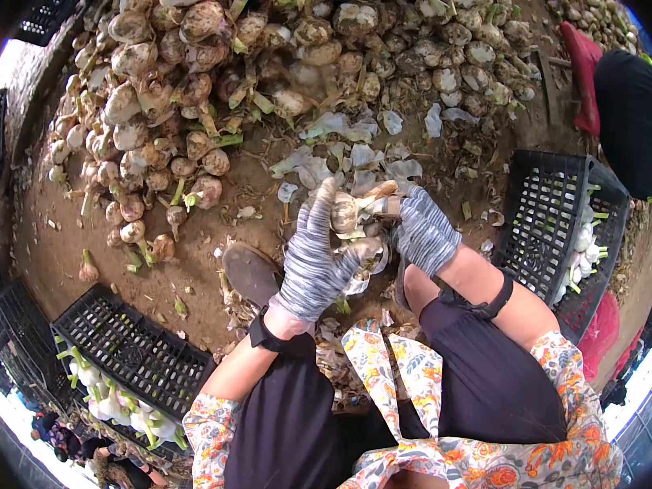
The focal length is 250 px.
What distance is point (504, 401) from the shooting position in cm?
16.3

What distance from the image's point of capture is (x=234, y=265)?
1.463ft

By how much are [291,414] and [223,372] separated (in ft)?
0.354

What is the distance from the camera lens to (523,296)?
0.237 m

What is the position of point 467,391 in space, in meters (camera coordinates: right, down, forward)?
(0.154, 0.158, 0.205)

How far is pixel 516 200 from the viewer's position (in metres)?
0.444

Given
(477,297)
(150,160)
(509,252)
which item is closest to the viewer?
(477,297)

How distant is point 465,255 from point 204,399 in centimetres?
36.9

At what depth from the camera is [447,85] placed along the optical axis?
0.334m

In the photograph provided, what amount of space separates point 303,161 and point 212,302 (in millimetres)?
367

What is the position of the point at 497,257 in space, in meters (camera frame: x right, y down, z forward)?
(0.418, 0.030, 0.505)

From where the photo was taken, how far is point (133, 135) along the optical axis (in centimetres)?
24.8

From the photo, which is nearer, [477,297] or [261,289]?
[477,297]

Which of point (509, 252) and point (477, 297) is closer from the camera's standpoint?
point (477, 297)

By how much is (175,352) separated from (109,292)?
0.258m

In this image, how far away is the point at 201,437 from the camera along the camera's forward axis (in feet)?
0.698

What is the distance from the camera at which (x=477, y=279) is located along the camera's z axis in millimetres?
245

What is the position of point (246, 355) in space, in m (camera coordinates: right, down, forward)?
(-0.099, 0.137, 0.278)

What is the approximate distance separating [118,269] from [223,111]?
48.4 centimetres

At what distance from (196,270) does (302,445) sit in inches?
16.58

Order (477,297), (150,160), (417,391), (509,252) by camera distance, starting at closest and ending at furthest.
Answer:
(417,391) < (477,297) < (150,160) < (509,252)

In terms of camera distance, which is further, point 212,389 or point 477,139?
point 477,139

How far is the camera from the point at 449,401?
220 millimetres
